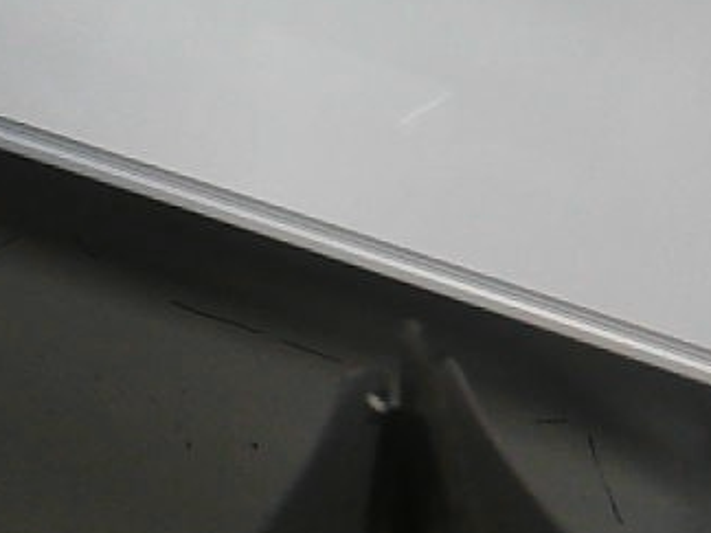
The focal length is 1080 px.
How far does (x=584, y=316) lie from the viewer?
50.0 cm

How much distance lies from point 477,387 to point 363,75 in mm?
767

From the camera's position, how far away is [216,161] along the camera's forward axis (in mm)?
509

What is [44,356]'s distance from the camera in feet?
3.91

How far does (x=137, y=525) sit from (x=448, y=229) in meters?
0.73

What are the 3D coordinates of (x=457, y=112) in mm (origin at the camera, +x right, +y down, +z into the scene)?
(44, -66, 462)

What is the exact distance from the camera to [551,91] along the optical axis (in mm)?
444

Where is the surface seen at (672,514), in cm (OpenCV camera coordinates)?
(32.6, 25.2, 113.9)

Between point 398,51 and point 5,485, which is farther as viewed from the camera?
point 5,485

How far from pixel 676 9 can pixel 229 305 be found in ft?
2.83

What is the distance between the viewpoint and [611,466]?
1.16m

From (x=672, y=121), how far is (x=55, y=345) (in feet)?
2.94

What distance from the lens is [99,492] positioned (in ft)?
3.71

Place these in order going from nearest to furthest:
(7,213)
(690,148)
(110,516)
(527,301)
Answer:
1. (690,148)
2. (527,301)
3. (110,516)
4. (7,213)

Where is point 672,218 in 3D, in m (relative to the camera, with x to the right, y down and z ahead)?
(0.136, -0.021, 0.462)

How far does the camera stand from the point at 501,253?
19.44 inches

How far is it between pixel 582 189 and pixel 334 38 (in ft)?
0.41

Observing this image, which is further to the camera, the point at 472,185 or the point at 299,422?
the point at 299,422

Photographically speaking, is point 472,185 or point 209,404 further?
point 209,404

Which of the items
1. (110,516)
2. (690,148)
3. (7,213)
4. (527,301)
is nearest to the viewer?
(690,148)

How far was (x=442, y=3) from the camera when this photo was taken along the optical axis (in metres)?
0.44

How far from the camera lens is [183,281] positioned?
1.23 metres
